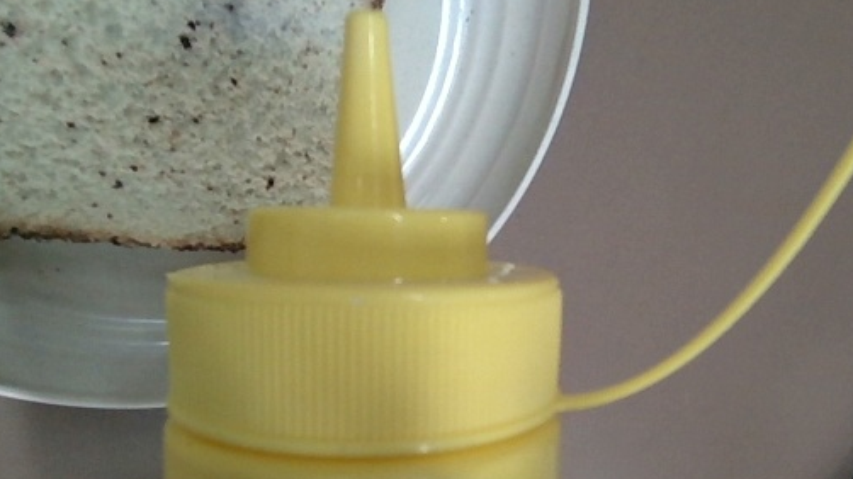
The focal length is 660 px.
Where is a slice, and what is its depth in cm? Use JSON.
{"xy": [114, 73], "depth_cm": 14.4}
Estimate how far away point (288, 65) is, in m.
0.156
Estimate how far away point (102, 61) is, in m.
0.142
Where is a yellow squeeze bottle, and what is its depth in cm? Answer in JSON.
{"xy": [364, 428], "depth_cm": 7.1}
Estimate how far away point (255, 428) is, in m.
0.072
